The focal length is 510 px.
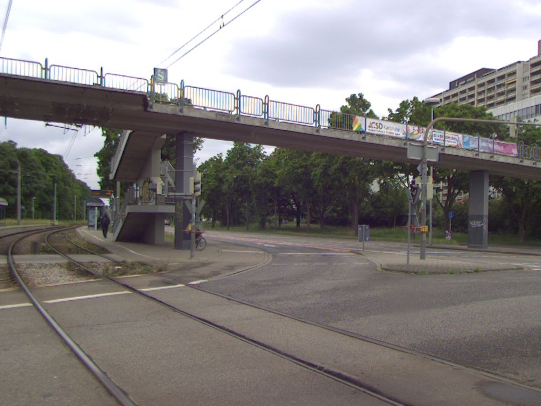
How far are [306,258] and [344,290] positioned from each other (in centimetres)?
768

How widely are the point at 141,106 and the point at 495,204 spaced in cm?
4232

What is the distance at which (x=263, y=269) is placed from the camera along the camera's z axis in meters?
14.5

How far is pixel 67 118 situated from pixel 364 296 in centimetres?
1654

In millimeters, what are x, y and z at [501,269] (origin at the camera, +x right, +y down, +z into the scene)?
(6581, 1828, 14508)

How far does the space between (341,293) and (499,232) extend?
1971 inches

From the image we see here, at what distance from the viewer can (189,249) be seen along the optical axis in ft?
62.2

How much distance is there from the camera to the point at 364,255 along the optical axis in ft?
64.4

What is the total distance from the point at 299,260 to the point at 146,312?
368 inches

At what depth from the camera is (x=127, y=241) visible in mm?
26248

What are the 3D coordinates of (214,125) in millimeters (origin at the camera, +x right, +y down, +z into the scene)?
(-2589, -3401, 23750)

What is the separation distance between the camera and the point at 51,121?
2175 centimetres

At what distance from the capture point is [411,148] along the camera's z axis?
19.7 metres

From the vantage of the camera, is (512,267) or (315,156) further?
(315,156)

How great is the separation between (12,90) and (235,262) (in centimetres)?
1027

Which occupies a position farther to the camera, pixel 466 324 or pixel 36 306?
pixel 36 306

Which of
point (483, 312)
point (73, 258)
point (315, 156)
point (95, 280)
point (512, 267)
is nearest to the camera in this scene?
point (483, 312)

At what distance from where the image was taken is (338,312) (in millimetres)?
8310

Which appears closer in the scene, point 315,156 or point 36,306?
point 36,306

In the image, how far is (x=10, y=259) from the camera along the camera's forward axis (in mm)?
16978

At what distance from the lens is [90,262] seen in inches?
694

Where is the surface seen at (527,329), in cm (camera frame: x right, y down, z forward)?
(356, 168, 701)

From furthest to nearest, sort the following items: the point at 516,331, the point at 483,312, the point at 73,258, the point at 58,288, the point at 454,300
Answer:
the point at 73,258, the point at 58,288, the point at 454,300, the point at 483,312, the point at 516,331
